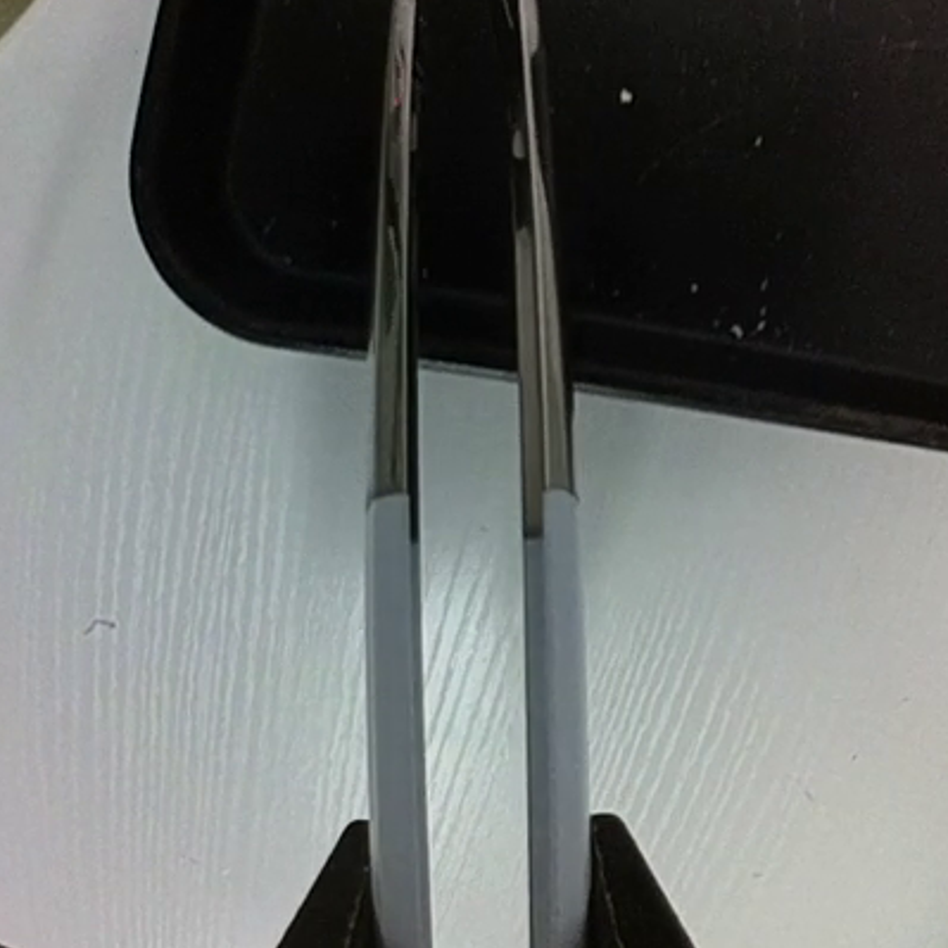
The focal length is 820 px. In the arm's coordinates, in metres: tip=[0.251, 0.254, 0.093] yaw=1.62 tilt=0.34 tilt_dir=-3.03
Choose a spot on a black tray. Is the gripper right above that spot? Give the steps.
Black tray: pixel (858, 96)
Going straight down, the gripper lands at: (496, 611)
Gap right in the image ≈ 0.089 m
Gap up in the image ≈ 0.123 m
Image right, in the arm's axes = (cos(yaw), sin(yaw)) = (cos(1.62), sin(1.62)) = (-0.049, 0.999)
Image up, in the arm's axes = (-sin(yaw), cos(yaw)) = (-0.999, -0.049)
Move = gap right × image right + gap up × image up = 0.089 × (-0.049, 0.999) + 0.123 × (-0.999, -0.049) = (-0.127, 0.083) m
Target = tip + move = (0.251, 0.254) + (-0.127, 0.083) = (0.124, 0.337) m
Length of the move = √((-0.127)² + 0.083²) = 0.152 m
Lined up (within 0.02 m)? 0.152 ≥ 0.02, so no
